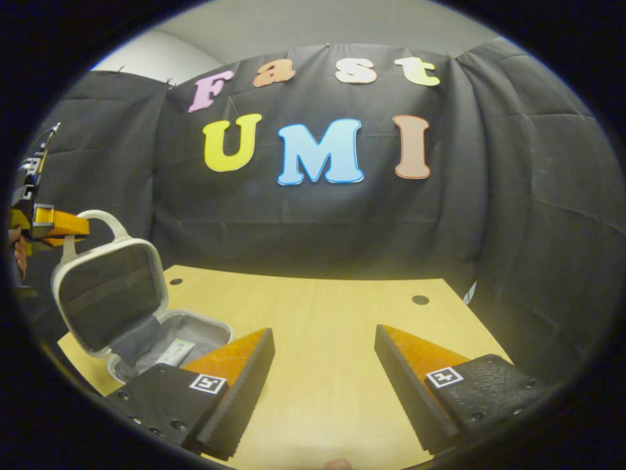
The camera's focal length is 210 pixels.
> Camera-to-light wooden table located at (x=320, y=307) range (millimeters)? Reply in plain English.
From where the picture was taken, the light wooden table located at (x=320, y=307) is about 528 mm away.
> Camera-to-spot at pixel (x=427, y=352) range (millimeters)? Reply in plain English.
From where the picture was taken, the spot at pixel (x=427, y=352) is about 87 mm away.
> Camera-to-flat pale skin care packet located at (x=175, y=352) range (millimeters)? Reply in plain English.
From where the picture was taken, the flat pale skin care packet located at (x=175, y=352) is about 304 mm away.
> Camera-to-spot at pixel (x=379, y=313) range (millimeters)? Reply in plain English.
From where the picture was taken, the spot at pixel (x=379, y=313) is about 483 mm away.
> Camera-to-spot at pixel (x=201, y=196) range (millimeters)? Reply in plain English.
From where the picture was taken, the spot at pixel (x=201, y=196) is about 861 mm away.
> Camera-to-spot at pixel (x=356, y=294) range (millimeters)? Reply in plain English.
From where the picture was taken, the spot at pixel (x=356, y=294) is about 582 mm away.
> How far is the light wooden table located at (x=320, y=307) to the flat pale skin care packet located at (x=175, y=352) (millimeters)? Reply in plain English.
Measured in 3D, the distance from the light wooden table located at (x=320, y=307) to the flat pale skin care packet located at (x=175, y=352) is 399 mm.
